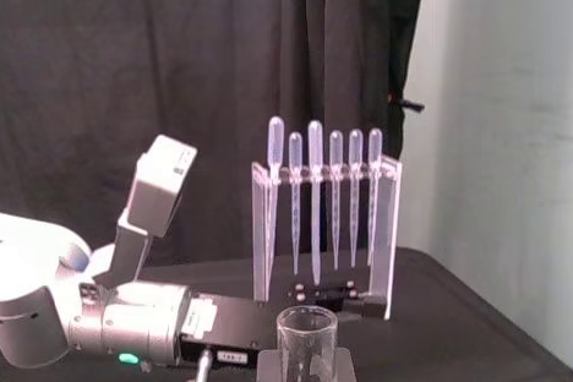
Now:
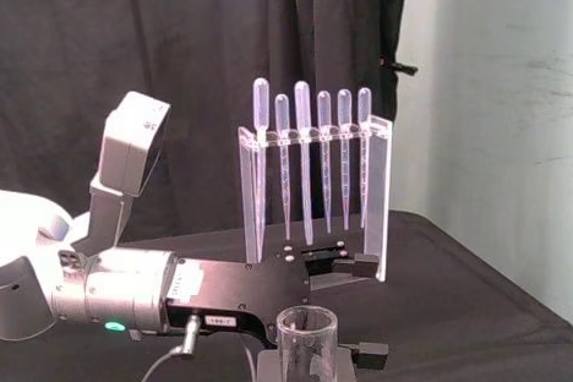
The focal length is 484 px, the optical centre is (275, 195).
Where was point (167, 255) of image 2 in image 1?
[182, 290]
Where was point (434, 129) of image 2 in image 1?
[438, 165]
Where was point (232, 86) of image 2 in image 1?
[242, 116]
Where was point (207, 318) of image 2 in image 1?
[219, 354]
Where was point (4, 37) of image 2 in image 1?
[21, 60]
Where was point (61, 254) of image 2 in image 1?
[82, 286]
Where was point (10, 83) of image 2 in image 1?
[24, 105]
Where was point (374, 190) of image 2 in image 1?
[381, 229]
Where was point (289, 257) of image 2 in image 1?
[300, 296]
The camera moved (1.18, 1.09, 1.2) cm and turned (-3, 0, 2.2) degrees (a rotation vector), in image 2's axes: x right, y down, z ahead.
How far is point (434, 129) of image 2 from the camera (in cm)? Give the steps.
In image 1: (438, 165)
Lens distortion: small
Corrected for the turn = (438, 165) rotated by (3, 0, -2.2) degrees = (437, 133)
Parallax in y = 133 - 129 = 4 px, too small to triangulate
Depth: about 122.6 cm
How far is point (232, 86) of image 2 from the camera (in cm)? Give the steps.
In image 1: (242, 116)
Lens distortion: small
Corrected for the turn = (242, 116) rotated by (3, 0, -2.2) degrees = (238, 91)
Parallax in x = 238 - 232 = 6 px, too small to triangulate
Depth: about 110.8 cm
